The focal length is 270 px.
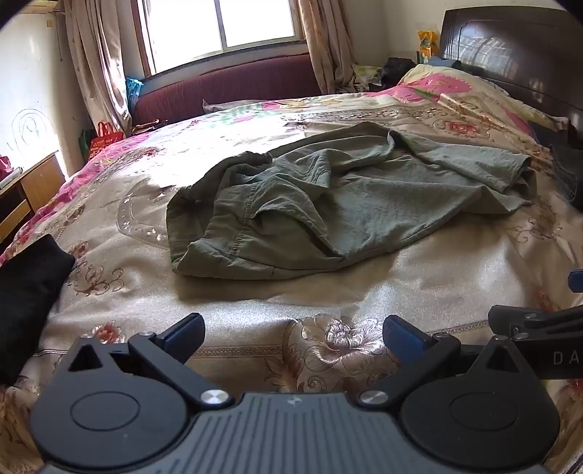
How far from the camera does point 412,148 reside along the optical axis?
45.5 cm

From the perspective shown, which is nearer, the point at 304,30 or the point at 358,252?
the point at 358,252

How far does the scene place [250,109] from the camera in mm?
1089

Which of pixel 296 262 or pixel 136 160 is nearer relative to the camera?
pixel 296 262

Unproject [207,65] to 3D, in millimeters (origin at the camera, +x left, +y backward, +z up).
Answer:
(749, -1855, 1631)

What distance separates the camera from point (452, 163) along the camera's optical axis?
389 millimetres

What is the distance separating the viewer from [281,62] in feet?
5.96

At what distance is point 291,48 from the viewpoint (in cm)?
184.8

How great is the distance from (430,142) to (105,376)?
610 millimetres

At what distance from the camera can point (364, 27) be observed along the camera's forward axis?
1697 millimetres

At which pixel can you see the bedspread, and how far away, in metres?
(328, 298), 0.226 metres

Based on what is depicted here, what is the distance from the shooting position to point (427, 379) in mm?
67

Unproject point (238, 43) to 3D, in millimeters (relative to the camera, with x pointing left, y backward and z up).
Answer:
(498, -1867, 1882)

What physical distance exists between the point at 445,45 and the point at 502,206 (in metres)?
1.51

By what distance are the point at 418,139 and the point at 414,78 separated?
105.6cm

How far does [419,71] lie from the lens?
3.666 feet

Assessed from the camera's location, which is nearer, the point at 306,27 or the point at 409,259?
the point at 409,259

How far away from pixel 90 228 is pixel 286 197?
39.1 centimetres
